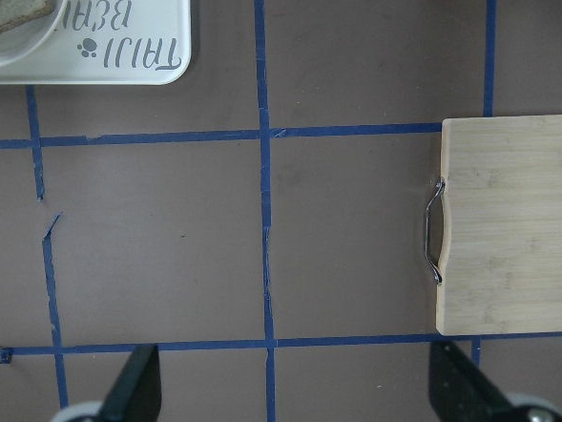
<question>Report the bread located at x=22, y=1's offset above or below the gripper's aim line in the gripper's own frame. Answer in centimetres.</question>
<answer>21.3 cm up</answer>
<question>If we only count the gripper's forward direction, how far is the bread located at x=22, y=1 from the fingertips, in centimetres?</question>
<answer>29.5 cm</answer>
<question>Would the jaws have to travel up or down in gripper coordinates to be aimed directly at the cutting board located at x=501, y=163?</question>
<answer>up</answer>
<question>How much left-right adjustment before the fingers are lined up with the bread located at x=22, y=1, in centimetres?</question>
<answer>24.3 cm left</answer>
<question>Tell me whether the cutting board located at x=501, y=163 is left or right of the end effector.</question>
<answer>right</answer>
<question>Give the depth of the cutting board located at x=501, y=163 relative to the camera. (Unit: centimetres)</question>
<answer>46.1 cm</answer>
